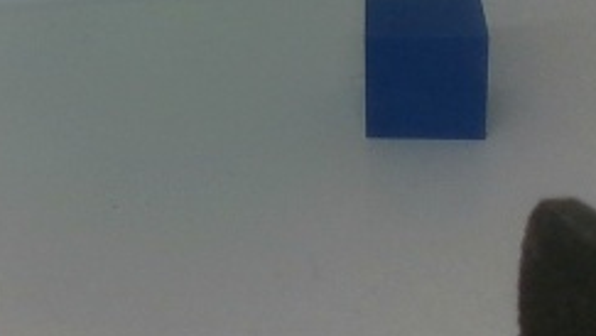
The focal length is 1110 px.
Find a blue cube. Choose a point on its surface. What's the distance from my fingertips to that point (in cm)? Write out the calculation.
Where the fingertips would meet: at (191, 280), depth ≈ 11.9 cm
Blue cube: at (425, 33), depth ≈ 46.9 cm
Forward = object depth - fingertip depth = 46.9 - 11.9 = 35.0 cm
Right of the fingertips ≈ 11.0 cm
Down from the fingertips ≈ -2.0 cm
Distance = √(forward² + right² + down²) = √(35.0² + 11.0² + (-2.0)²) = 36.7 cm
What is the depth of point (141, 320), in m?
0.40
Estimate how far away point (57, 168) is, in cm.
50.4
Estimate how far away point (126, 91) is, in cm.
56.2
